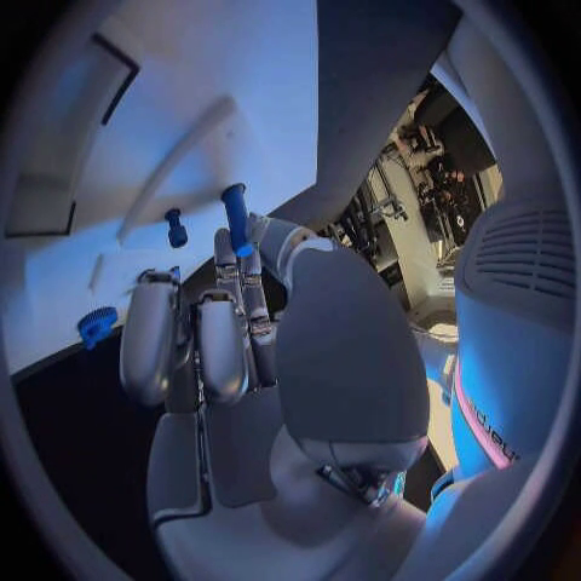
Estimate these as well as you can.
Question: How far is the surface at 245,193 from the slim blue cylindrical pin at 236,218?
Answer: The distance is about 34 mm.

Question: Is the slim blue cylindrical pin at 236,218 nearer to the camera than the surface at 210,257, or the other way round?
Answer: Should be the slim blue cylindrical pin at 236,218.

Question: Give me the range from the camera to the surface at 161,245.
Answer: Its depth is about 120 mm.

